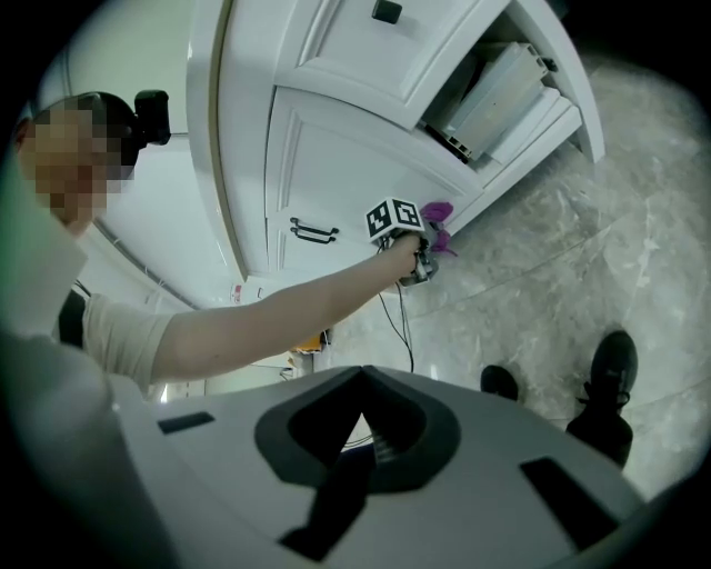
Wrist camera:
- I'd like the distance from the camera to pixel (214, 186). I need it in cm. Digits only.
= 24.5
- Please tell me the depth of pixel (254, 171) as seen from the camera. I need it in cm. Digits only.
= 25.9
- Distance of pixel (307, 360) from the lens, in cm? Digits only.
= 301.7
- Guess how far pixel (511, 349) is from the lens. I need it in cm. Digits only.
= 36.0
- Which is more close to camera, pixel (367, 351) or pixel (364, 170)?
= pixel (364, 170)
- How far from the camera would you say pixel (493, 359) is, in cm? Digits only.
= 40.2
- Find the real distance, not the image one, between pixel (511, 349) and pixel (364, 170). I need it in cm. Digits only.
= 58.6
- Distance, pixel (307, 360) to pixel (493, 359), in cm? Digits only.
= 323.9
